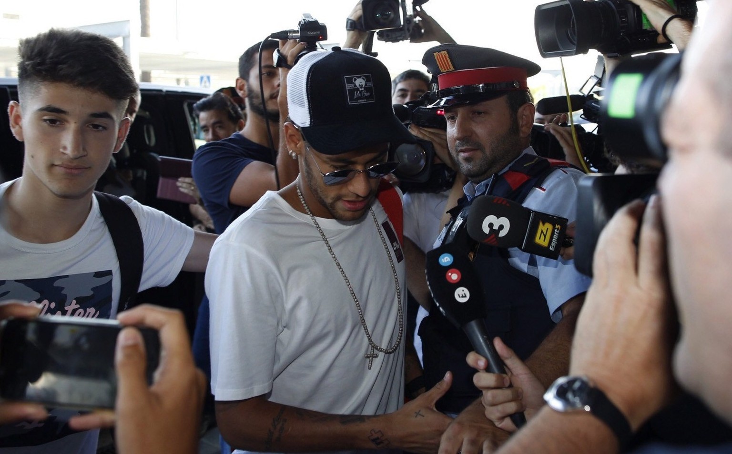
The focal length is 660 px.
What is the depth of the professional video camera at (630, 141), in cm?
96.7
